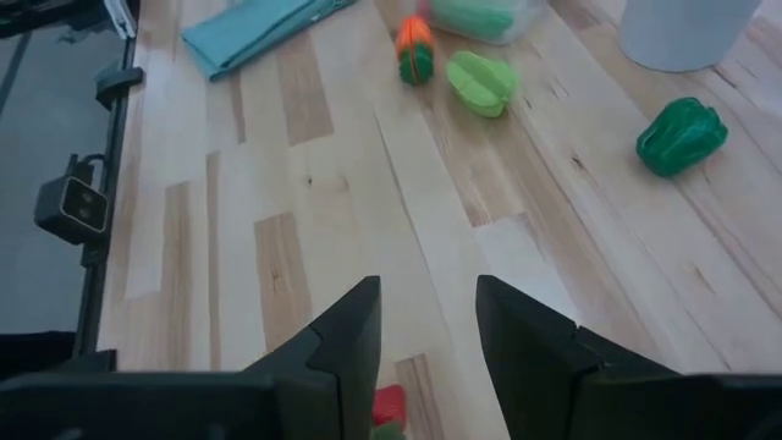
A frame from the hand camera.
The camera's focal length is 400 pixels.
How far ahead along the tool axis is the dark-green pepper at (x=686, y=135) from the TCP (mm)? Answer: 191 millimeters from the fingertips.
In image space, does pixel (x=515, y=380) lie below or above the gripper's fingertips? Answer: In the image, pixel (x=515, y=380) is below the gripper's fingertips.
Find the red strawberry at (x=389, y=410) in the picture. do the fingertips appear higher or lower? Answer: The fingertips are higher in the picture.
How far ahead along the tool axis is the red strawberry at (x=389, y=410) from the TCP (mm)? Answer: 87 millimeters from the fingertips.
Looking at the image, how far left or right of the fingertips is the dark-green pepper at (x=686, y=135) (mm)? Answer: Approximately 199 millimeters to the right.
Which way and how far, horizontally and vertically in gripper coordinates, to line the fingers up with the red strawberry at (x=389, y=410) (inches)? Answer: It's 0.5 inches to the left and 5.2 inches down.
